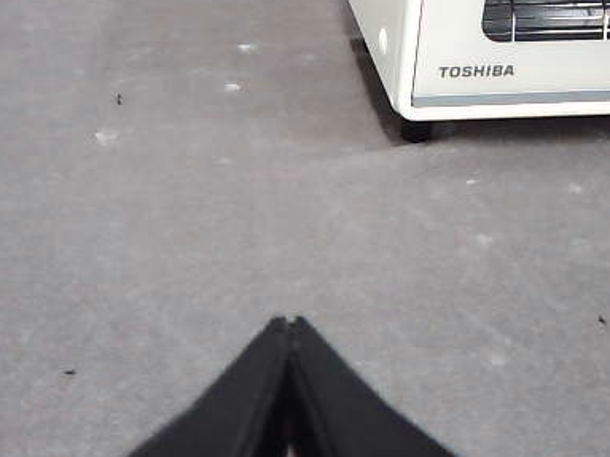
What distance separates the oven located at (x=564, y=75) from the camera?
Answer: Its depth is about 39.5 centimeters.
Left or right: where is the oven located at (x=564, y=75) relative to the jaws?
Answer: The oven located at (x=564, y=75)? right.
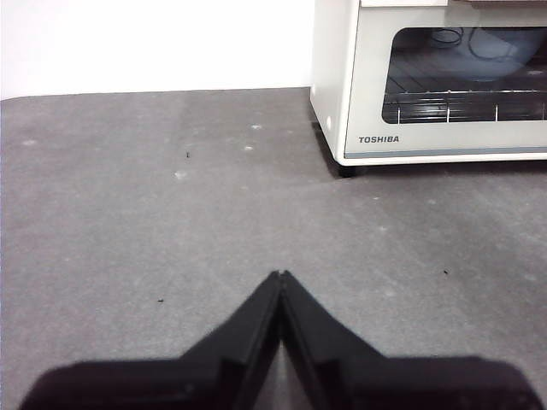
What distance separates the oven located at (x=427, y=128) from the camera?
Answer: Its depth is about 38.8 centimeters.
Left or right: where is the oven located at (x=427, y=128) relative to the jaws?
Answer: The oven located at (x=427, y=128)? right.
